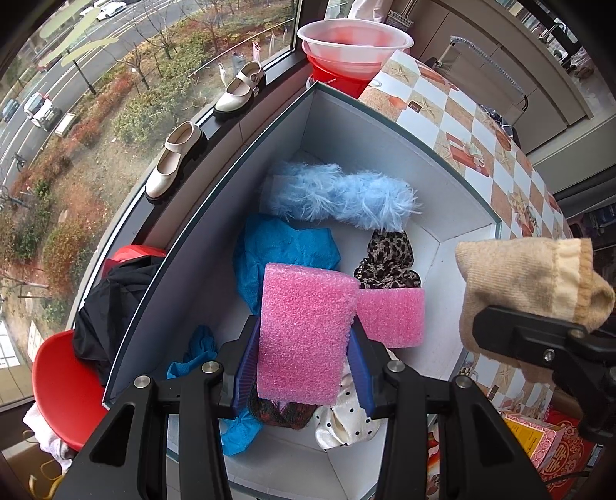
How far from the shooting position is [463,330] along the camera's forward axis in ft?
0.289

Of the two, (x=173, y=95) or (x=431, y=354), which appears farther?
(x=173, y=95)

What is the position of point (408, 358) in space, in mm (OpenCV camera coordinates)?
(99, 89, 192)

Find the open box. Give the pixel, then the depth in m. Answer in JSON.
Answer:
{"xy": [347, 127], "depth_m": 0.180}

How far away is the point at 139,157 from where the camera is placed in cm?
125.6

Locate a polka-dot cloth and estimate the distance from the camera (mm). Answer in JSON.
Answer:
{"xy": [343, 419], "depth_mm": 118}

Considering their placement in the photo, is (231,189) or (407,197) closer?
(231,189)

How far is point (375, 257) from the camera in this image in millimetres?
208

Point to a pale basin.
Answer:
(350, 42)

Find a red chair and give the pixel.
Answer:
(62,377)

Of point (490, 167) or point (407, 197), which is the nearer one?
point (407, 197)

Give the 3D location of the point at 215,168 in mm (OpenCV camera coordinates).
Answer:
(-299, -325, 731)

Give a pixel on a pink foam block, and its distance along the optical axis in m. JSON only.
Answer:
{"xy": [308, 308], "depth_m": 0.104}

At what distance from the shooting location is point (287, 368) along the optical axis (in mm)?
104

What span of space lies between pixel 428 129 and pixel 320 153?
196 mm

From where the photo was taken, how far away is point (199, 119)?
24.32 inches

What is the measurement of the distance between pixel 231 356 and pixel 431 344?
17.0 cm

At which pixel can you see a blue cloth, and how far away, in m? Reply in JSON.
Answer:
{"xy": [281, 246], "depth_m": 0.172}

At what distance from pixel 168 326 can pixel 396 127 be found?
238 mm

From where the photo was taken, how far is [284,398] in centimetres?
10.5

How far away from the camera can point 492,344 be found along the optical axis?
6.8 cm

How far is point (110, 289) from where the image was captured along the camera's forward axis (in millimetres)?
322
